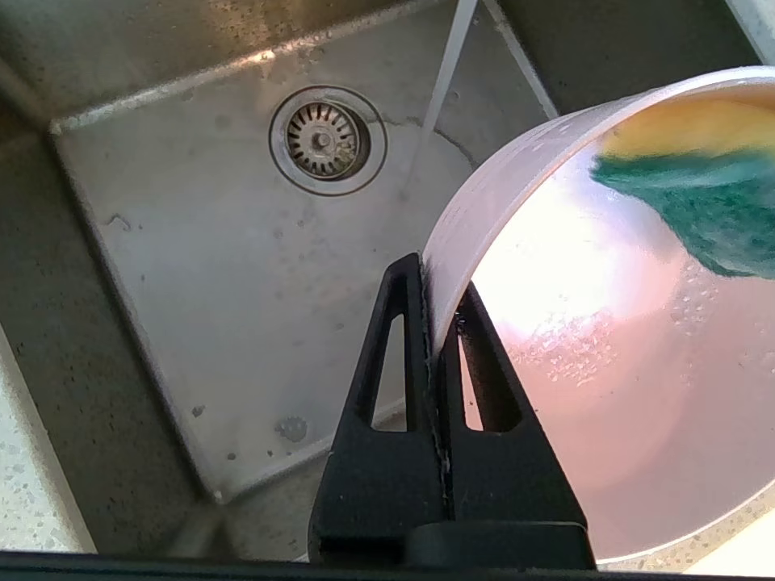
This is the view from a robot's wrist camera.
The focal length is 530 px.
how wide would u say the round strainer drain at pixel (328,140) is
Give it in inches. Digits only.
4.6
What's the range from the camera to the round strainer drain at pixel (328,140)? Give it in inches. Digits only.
20.7
